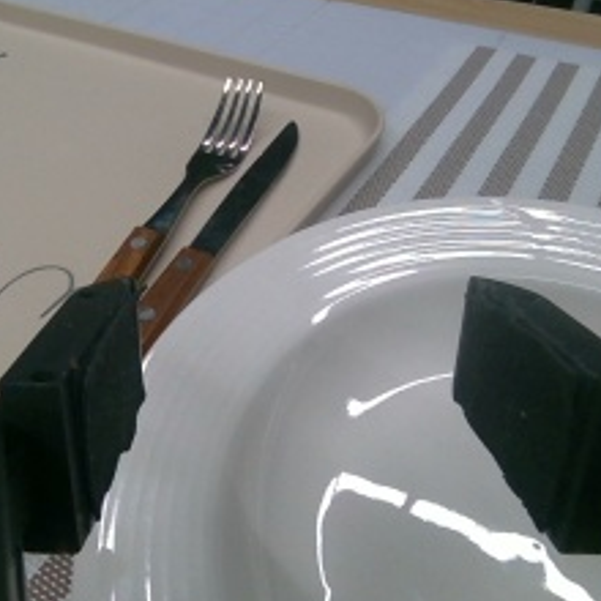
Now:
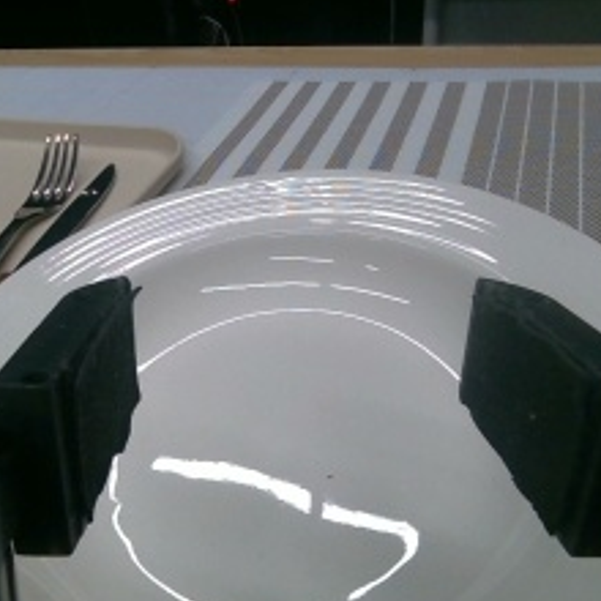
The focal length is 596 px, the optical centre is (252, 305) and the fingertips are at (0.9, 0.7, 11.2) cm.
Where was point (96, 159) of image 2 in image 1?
[274, 112]
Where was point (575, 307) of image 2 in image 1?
out of view
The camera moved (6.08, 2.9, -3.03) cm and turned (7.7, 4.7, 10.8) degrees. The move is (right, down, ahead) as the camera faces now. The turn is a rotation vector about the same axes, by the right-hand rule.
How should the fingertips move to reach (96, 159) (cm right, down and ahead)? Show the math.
In image 1: (274, 112)
Lens distortion: small
With the camera's turn undone = (274, 112) rotated by (-7.7, -4.7, -10.8) degrees = (197, 200)
Shift in x = 197 - 96 = 101 px
Pixels from centre = 197 - 252 = -55 px
Depth = (focal length × move right - pixels from centre × move ahead) / shift = (596 × 6.08 - (-55) × (-3.03)) / 101 = (3623.68 - 166.65) / 101 = 3457.03 / 101 = 34.2 cm
Right of the camera = (x - centre x) × depth / focal length = (96 - 252) × 34.2 / 596 = -9.0 cm
Down from the camera = (y - centre y) × depth / focal length = (159 - 305) × 34.2 / 596 = -8.4 cm
From the fingertips = (right, down, depth) - fingertips = (-9.0, -8.4, 34.2) - (0.9, 0.7, 11.2) = (-9.9, -9.1, 23.0) cm
Between the fingers? no
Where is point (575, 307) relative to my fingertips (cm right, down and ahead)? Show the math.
In image 1: out of view, so can't triangulate
Depth by eye ≈ 16.4 cm
Right of the camera = (x - centre x) × depth / focal length = (575 - 252) × 16.4 / 596 = 8.9 cm
Down from the camera = (y - centre y) × depth / focal length = (307 - 305) × 16.4 / 596 = 0.1 cm
From the fingertips = (right, down, depth) - fingertips = (8.9, 0.1, 16.4) - (0.9, 0.7, 11.2) = (8.0, -0.6, 5.2) cm
Between the fingers? no
